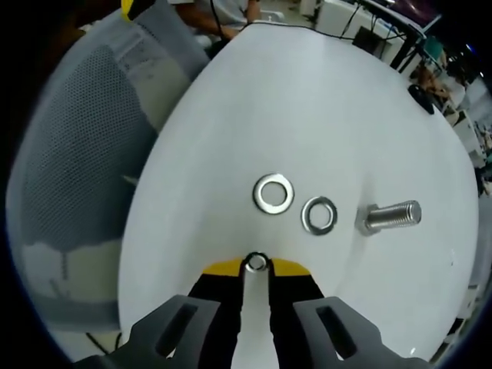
(1) I'm curious how wide the small washer at column 277, row 178 is. Measure in inches. Just the number.
Solution: 1.4
(2) Not the pixel distance, the real one: how far is the small steel bolt at column 383, row 221 from the small washer at column 277, row 178, in inches? Just the number.
Solution: 4.0
